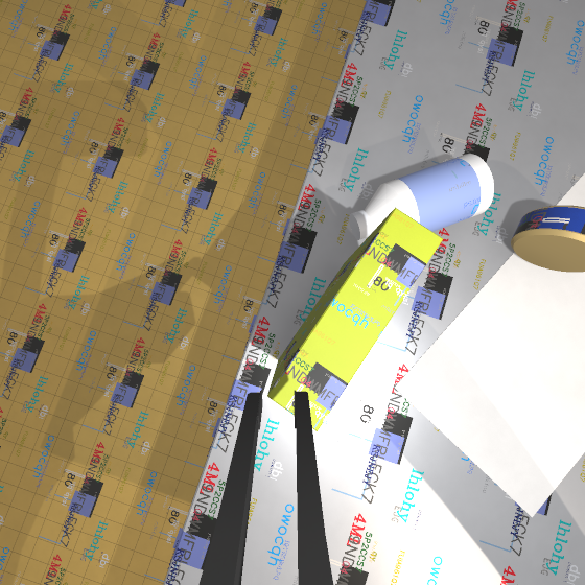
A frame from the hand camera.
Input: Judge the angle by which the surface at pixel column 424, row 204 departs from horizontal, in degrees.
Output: about 16°
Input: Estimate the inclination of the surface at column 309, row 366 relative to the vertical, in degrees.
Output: about 90°
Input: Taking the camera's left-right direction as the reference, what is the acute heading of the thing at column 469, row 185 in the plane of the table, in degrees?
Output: about 20°
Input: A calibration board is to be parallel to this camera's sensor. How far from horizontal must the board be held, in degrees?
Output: about 6°
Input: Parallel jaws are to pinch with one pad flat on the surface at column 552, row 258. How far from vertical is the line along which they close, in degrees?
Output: about 90°
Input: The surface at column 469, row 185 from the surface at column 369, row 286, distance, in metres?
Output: about 0.209 m
